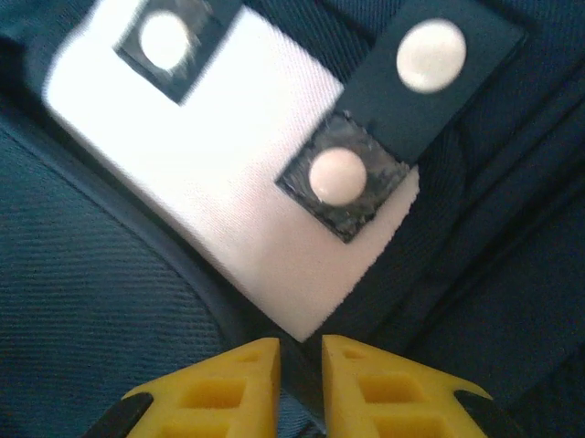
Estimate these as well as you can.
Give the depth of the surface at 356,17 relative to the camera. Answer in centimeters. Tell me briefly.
I'd estimate 9.0 cm.

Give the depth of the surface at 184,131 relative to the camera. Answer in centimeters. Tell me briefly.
I'd estimate 10.3 cm.

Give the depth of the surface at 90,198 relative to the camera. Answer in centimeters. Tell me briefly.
I'd estimate 10.5 cm.

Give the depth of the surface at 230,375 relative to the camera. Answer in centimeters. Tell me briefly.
I'd estimate 7.0 cm.

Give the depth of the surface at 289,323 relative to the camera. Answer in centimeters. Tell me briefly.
I'd estimate 10.1 cm.

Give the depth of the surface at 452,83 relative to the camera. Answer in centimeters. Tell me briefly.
I'd estimate 8.1 cm.

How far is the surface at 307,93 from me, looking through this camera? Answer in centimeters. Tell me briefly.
9.3 cm, roughly.

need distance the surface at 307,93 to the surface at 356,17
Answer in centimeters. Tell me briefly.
Estimated: 2.2 cm.

